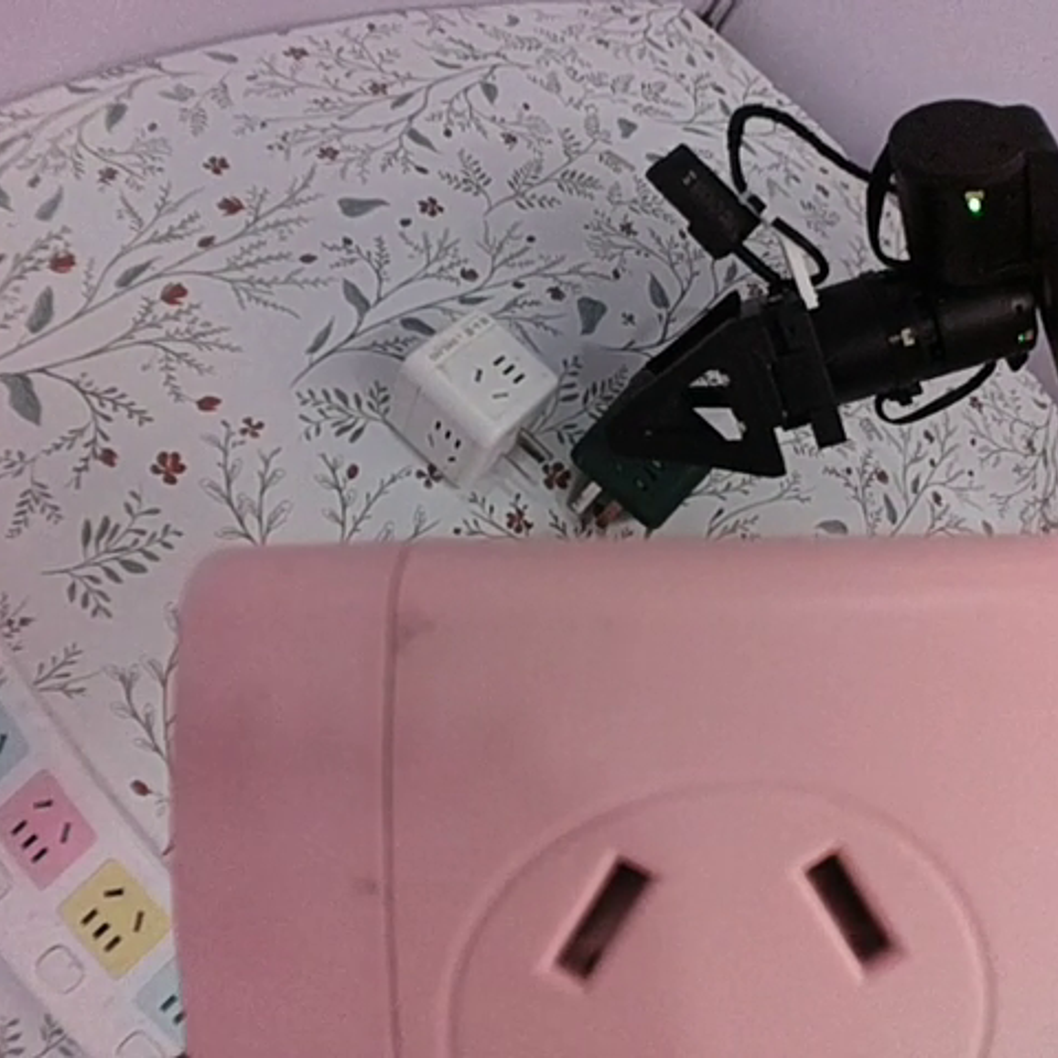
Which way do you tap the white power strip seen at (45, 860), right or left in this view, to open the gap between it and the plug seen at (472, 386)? left
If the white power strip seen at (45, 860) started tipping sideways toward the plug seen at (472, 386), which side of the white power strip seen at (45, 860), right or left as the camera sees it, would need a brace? right
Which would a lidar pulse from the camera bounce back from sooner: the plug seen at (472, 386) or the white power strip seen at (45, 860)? the white power strip
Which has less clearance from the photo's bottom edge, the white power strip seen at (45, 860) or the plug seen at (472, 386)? the white power strip
